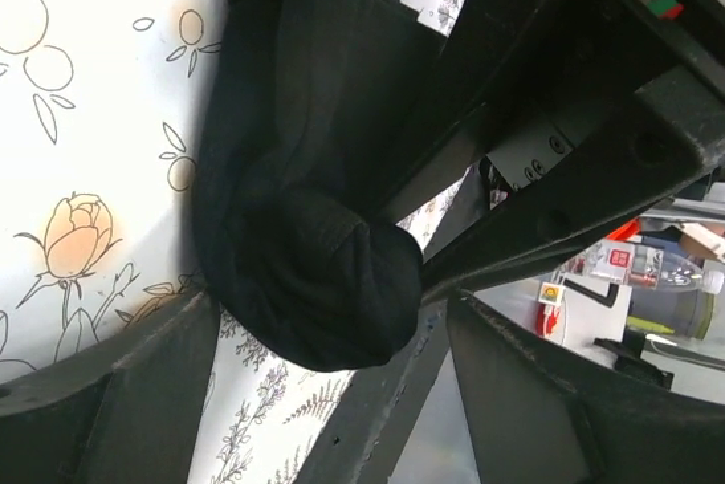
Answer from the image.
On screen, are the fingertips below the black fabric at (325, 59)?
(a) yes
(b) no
(a)
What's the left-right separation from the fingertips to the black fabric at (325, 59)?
Left: 0.2 cm
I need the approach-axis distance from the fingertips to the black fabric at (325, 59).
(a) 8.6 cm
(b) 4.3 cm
(b)
